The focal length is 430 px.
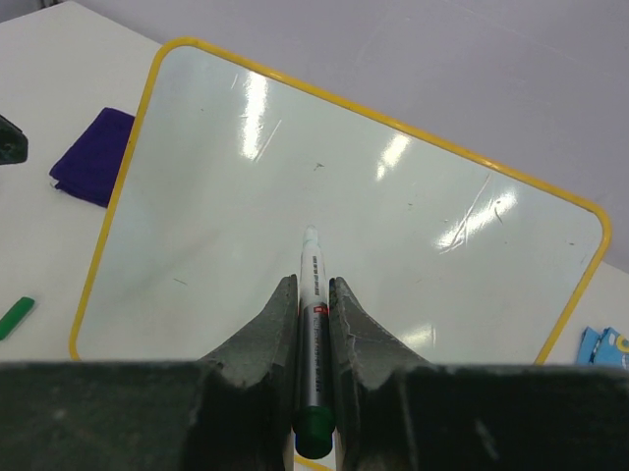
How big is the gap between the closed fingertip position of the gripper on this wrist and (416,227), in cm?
17.1

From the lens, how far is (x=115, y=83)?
0.638 meters

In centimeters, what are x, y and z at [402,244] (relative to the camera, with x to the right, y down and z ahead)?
(6.4, 0.7, 30.6)

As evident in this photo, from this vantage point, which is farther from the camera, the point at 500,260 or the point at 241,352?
the point at 500,260

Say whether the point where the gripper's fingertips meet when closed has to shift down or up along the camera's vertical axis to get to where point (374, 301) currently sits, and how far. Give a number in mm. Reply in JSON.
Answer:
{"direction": "down", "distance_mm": 32}

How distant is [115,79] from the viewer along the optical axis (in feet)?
2.115

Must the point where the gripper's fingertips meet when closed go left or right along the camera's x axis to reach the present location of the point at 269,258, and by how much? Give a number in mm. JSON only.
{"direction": "left", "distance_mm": 33}

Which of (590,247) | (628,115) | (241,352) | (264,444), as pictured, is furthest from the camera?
(628,115)

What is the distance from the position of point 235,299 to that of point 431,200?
0.536 ft

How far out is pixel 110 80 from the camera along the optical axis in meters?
0.640

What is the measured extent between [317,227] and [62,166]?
1.144 ft

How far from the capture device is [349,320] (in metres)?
0.102

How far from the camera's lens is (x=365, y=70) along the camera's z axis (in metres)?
0.641

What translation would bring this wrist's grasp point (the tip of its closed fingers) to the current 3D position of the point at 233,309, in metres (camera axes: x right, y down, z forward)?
(-0.062, 0.040, 0.178)

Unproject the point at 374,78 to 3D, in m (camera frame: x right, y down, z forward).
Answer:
(0.092, -0.239, 0.642)

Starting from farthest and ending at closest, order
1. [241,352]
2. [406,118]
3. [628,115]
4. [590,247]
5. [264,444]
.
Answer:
[406,118] → [628,115] → [590,247] → [241,352] → [264,444]

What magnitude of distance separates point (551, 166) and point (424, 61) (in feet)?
0.802

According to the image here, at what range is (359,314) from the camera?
10.7cm

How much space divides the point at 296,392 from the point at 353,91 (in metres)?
0.636

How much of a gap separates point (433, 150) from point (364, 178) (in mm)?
52

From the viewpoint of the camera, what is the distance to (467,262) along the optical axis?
0.304 metres

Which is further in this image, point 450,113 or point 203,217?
point 450,113

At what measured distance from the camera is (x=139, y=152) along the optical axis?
315 millimetres

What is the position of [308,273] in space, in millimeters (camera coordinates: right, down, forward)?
(-2, 14, 158)

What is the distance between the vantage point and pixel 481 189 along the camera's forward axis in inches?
11.64

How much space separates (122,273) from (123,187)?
0.066m

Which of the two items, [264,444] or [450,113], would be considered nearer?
[264,444]
